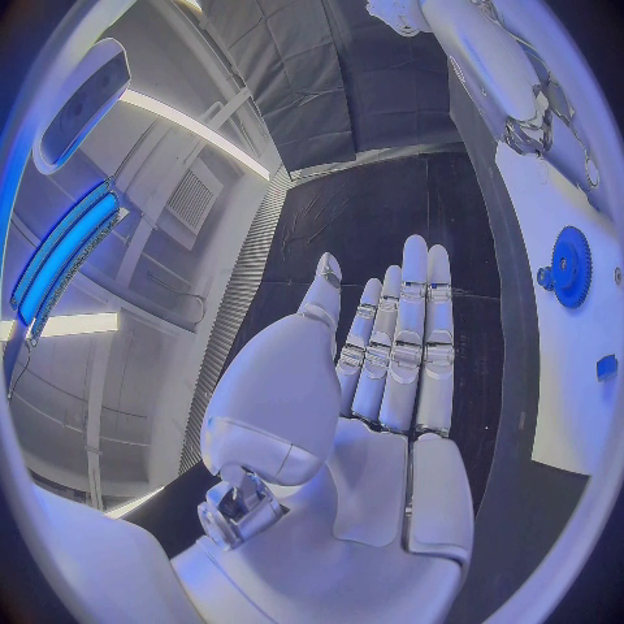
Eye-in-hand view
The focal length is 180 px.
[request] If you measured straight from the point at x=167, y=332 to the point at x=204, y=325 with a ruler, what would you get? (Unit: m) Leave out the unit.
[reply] 0.46
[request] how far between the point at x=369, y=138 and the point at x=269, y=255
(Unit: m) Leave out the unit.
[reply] 1.08
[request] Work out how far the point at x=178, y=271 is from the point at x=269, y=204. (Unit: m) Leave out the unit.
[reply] 1.18
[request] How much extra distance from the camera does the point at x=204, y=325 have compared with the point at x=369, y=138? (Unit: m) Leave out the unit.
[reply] 0.42
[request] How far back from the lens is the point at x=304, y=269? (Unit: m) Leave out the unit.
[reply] 1.05
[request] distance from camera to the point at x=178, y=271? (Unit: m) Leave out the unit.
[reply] 1.61
